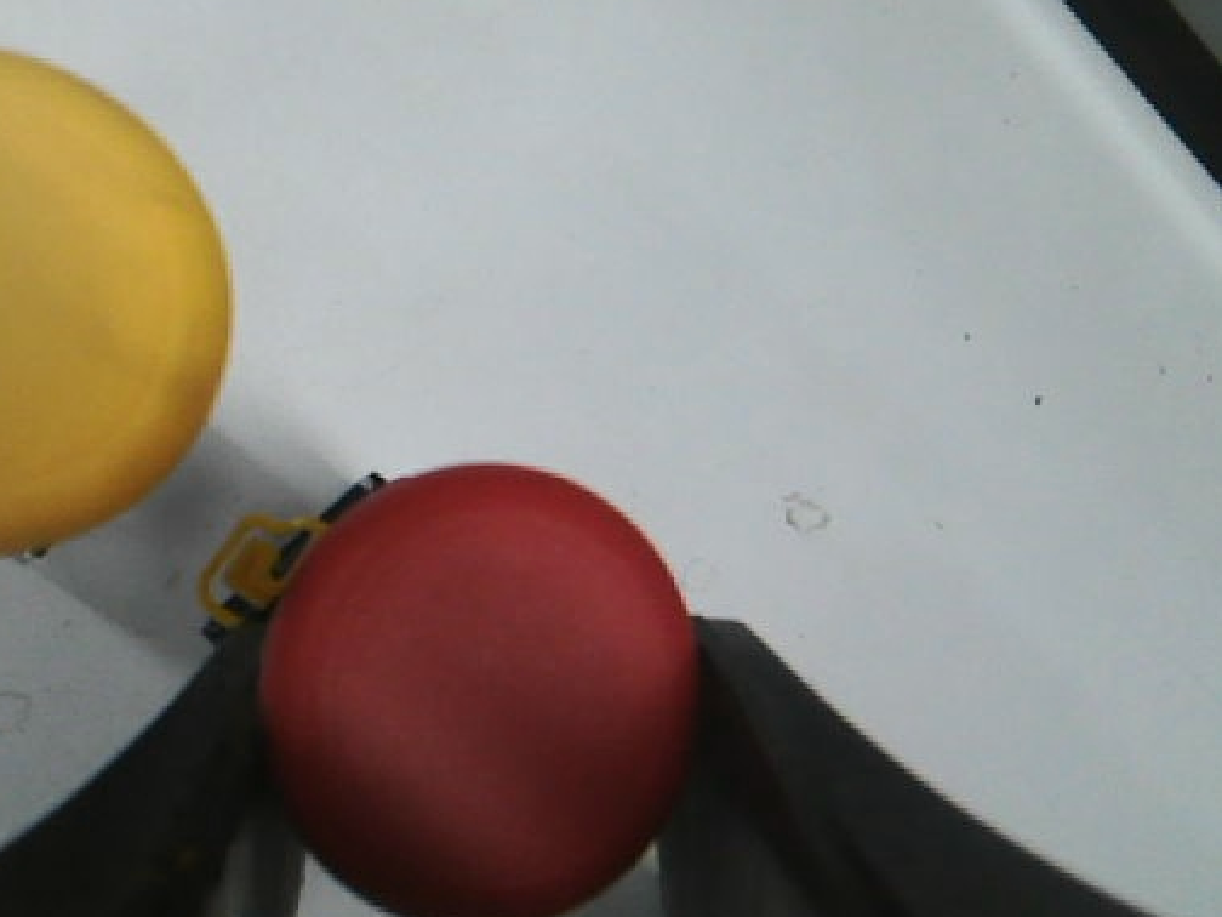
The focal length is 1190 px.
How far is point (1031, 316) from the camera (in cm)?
22.5
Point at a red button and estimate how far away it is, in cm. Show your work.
Location: (481, 663)
Edge pixels: (263, 697), (694, 697)
Size in the image = 694 − 263 = 431 px
Physical size ≈ 3.8 cm
Distance from the camera = focal length × physical size ÷ size in the image = 1190 × 3.8 ÷ 431 = 10.5 cm
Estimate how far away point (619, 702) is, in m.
0.103
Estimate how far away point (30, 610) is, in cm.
15.6
